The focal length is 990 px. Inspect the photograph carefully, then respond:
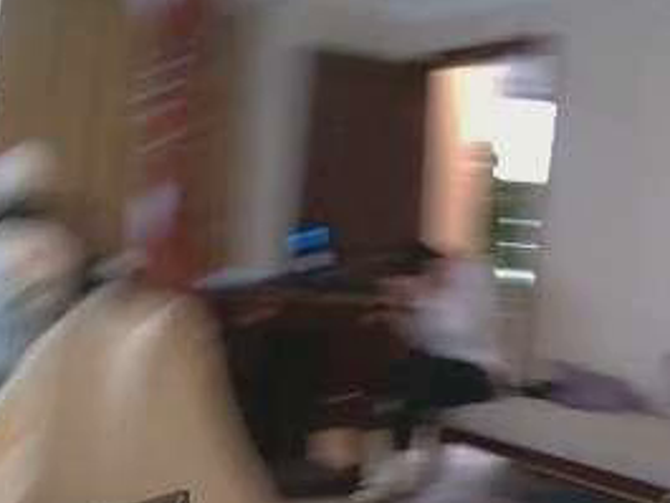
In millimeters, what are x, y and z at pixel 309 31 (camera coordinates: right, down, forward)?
(-124, -1136, 5172)

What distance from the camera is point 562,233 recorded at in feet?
14.924

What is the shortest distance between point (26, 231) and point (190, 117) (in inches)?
71.42

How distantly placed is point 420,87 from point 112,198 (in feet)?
5.745

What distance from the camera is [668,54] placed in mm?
4115

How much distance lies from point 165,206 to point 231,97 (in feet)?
15.506

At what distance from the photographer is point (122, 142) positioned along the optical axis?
17.464 ft

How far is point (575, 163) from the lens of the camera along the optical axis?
451.7 cm

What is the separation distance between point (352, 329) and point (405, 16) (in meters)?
2.293

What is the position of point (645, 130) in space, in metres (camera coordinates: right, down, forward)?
(1.331, -0.519, 4.192)

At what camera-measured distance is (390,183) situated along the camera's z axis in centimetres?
529.6

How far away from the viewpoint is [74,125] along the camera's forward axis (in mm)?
5215

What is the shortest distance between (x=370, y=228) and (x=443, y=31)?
3.761 ft

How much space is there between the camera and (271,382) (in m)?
3.769

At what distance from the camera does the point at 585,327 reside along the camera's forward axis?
440.5cm

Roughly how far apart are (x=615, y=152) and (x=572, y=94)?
0.401 metres

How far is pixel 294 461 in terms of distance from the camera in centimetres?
390.6

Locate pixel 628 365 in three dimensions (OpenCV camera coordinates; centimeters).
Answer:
(126.0, 48.8, 418.2)
